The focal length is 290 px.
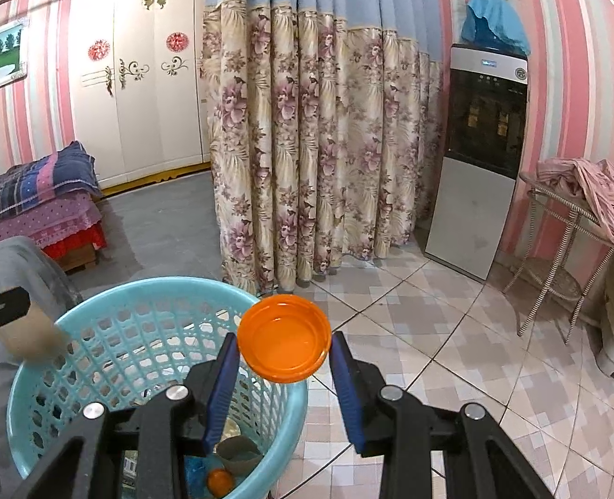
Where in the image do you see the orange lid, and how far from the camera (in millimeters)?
(284, 338), 123 millimeters

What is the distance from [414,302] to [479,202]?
1.699ft

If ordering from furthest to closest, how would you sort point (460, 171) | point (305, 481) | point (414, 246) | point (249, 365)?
point (414, 246)
point (460, 171)
point (305, 481)
point (249, 365)

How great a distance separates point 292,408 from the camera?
0.153 metres

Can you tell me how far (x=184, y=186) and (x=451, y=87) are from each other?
2139 mm

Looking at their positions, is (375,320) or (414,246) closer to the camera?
(375,320)

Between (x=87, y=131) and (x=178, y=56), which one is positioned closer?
(x=87, y=131)

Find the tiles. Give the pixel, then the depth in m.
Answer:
[445, 331], 0.898 m

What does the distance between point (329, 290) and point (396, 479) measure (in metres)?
1.056

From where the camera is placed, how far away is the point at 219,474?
0.263m

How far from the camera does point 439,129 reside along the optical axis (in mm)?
1319

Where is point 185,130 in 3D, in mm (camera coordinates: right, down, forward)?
(-1146, -1163, 2434)

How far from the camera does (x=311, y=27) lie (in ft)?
2.071

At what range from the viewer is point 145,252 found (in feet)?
4.282

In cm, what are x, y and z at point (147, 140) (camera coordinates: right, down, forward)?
(-143.5, -102.9, 221.5)

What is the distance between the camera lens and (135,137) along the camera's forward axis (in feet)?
6.958

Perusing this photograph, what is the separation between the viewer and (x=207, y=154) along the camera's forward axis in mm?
2687

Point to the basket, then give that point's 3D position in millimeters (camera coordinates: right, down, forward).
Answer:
(87,321), at (-220, 71, 222)

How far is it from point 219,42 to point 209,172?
7.265 ft

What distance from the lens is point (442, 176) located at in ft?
3.719
